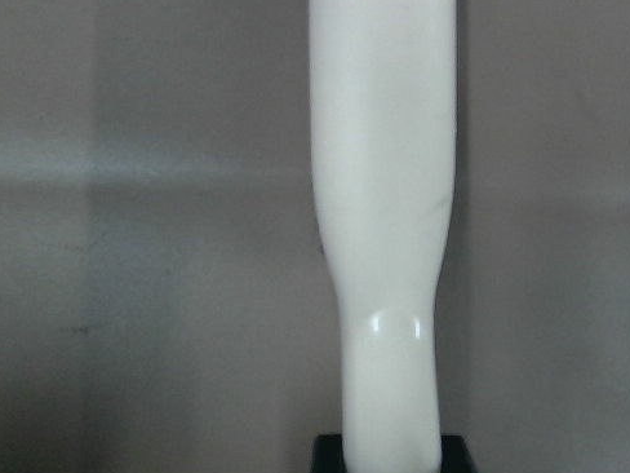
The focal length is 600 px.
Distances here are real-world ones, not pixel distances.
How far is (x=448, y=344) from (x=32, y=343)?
0.482 feet

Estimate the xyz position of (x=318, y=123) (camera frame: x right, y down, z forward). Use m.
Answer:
(0.001, -0.028, 0.150)

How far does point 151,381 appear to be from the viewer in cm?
21.2

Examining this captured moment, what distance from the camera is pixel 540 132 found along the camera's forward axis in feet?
0.757

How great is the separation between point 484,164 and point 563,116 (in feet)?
0.125

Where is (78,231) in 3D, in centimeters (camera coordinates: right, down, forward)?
(-8.2, -0.1, 21.3)

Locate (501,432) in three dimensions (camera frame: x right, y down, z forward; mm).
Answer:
(71, 74, 221)

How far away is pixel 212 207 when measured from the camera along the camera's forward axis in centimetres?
21.8

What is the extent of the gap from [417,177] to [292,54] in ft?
0.337

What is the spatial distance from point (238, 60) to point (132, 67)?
0.122 ft

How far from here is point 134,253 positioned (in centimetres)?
21.4

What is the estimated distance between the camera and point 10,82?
215mm

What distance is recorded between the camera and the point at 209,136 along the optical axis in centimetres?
21.9

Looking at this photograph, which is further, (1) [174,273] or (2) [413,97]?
(1) [174,273]

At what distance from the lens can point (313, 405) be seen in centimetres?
21.5

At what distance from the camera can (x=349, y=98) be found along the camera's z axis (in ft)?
0.473

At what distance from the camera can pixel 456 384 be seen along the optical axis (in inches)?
8.69

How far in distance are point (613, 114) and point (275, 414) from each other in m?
0.176

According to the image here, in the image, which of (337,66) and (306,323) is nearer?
(337,66)

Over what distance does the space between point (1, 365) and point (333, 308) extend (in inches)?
4.51

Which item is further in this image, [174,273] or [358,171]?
[174,273]
